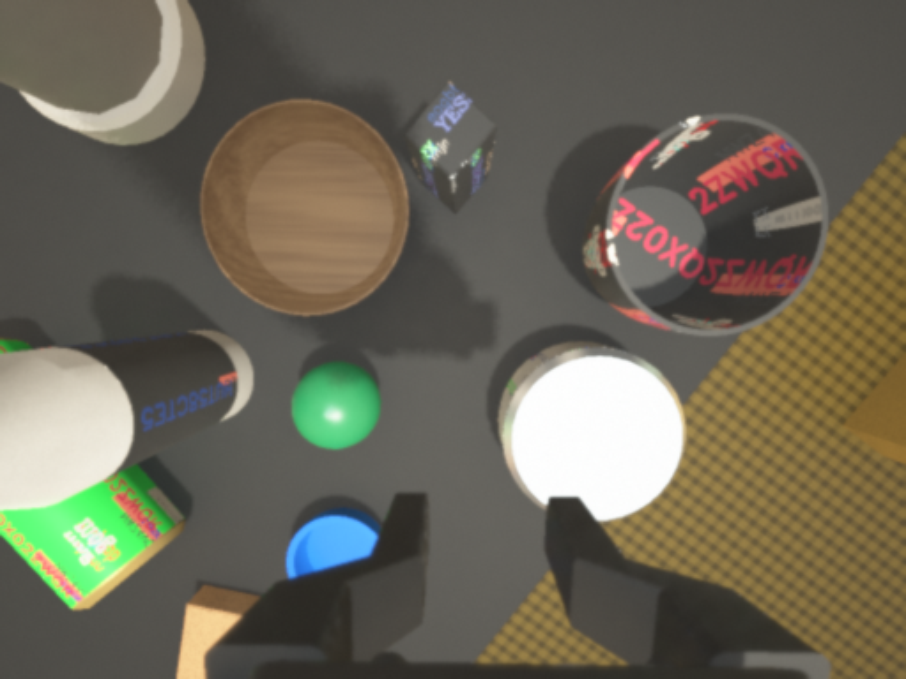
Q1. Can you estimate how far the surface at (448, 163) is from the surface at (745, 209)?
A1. 138 mm

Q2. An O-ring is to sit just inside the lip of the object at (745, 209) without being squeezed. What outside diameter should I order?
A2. 76 mm

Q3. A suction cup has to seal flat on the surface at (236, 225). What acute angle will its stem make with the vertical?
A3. 57°

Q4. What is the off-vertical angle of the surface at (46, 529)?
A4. 74°

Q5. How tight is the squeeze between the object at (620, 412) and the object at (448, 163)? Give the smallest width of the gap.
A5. 85 mm

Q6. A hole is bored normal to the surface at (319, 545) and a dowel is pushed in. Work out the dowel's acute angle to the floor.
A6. 90°

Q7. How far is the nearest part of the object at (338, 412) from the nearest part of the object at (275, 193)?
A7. 24 mm

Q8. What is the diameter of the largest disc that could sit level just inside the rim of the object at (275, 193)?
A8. 96 mm

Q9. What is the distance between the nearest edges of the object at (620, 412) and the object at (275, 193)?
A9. 81 mm

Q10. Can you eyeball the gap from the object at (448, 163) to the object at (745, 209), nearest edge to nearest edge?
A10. 49 mm

